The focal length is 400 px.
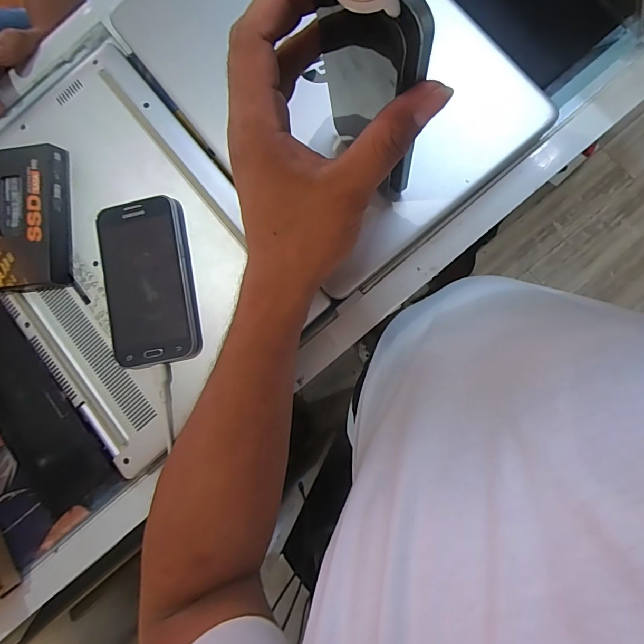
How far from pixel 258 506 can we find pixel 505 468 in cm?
16.7

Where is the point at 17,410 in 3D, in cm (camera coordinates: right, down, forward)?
(-26.3, 7.1, 38.5)

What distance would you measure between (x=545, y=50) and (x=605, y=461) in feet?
0.994

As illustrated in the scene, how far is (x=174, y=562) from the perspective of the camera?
0.276m

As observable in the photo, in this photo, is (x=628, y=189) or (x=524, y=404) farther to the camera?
(x=628, y=189)

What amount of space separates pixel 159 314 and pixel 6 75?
28.9 cm

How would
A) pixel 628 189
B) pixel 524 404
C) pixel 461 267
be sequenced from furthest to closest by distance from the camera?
pixel 628 189, pixel 461 267, pixel 524 404

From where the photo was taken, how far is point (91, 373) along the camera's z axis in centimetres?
33.8

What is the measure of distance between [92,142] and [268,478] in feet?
0.983

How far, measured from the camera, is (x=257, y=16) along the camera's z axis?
0.530ft

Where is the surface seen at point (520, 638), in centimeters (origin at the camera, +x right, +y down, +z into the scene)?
(6.4, 9.8, 13.7)

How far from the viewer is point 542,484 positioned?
16.2 centimetres

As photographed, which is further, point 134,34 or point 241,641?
point 134,34

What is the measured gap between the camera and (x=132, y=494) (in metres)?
0.359

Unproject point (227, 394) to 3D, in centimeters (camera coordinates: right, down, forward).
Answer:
(-5.6, 4.1, 25.6)

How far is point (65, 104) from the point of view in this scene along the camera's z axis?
336mm

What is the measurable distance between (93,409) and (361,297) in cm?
22.9

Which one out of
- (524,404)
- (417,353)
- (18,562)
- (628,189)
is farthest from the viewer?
(628,189)

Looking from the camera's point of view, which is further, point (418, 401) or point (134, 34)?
point (134, 34)

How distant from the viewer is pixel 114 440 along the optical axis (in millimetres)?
335

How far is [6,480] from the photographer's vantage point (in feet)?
1.214

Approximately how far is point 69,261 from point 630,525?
38.6cm

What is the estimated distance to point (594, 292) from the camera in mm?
1233
